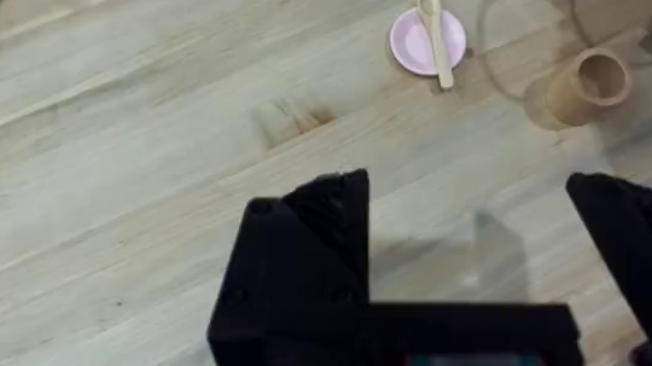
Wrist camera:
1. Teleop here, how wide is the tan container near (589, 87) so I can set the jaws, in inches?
2.0 in
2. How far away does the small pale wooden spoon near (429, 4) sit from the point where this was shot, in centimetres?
46.4 cm
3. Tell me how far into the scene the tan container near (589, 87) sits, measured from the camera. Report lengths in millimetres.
441 mm
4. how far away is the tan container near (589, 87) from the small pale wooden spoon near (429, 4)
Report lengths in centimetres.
18.4 cm
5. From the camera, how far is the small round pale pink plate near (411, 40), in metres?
0.467 m
